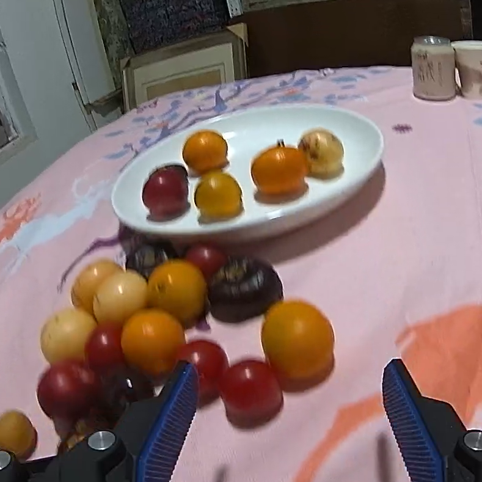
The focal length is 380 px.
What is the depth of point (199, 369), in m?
0.177
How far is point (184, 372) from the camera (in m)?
0.110
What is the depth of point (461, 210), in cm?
26.6
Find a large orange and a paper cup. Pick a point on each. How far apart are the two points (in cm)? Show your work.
Large orange: pixel (297, 333), depth ≈ 17.3 cm
Paper cup: pixel (474, 55), depth ≈ 41.9 cm
Difference across the image ≈ 41.8 cm
Depth difference = 41.9 − 17.3 = 24.6 cm
Distance = √(difference across the image² + depth difference²) = √(41.8² + 24.6²) = 48.5 cm
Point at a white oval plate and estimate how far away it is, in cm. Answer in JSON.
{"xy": [250, 132], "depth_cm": 42.4}
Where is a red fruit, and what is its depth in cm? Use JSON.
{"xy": [70, 388], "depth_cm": 16.5}
